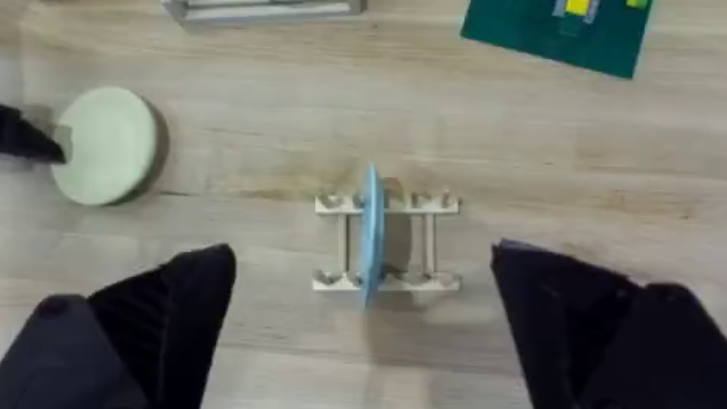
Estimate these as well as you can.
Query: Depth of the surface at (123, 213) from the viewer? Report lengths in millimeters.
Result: about 535 mm
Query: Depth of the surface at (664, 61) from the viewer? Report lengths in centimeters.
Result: about 52.1 cm
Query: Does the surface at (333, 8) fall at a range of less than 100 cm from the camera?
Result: yes
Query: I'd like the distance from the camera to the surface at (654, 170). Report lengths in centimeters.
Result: about 50.2 cm
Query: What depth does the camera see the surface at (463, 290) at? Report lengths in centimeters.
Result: about 49.5 cm
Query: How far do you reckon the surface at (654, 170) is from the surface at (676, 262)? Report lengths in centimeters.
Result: about 8.2 cm
